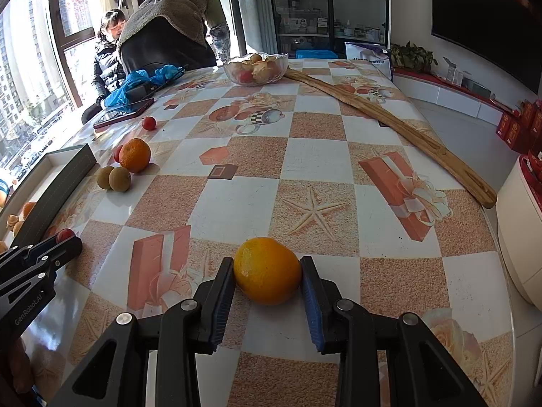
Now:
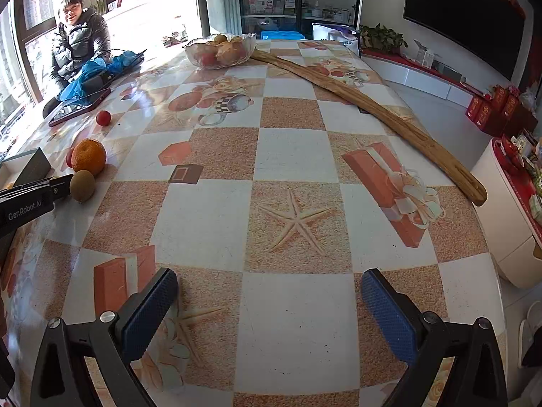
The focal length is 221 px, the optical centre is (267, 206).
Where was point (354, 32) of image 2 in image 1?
[385, 50]
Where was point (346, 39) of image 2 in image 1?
[378, 58]
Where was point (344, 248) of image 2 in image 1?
[353, 236]
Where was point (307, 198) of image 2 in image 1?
[324, 194]
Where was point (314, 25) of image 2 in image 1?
[347, 44]
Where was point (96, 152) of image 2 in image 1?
[142, 151]
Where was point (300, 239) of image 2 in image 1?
[315, 226]
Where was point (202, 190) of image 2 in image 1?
[235, 185]
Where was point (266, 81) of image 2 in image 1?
[297, 98]
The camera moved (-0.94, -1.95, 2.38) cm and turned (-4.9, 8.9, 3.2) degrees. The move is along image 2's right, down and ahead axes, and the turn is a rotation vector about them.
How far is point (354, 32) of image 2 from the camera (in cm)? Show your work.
Match in image 1: (385, 50)
Lens distortion: too large to triangulate
Depth ≈ 108.1 cm
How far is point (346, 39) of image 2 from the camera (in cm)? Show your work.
Match in image 1: (378, 58)
Lens distortion: too large to triangulate
Depth ≈ 112.2 cm
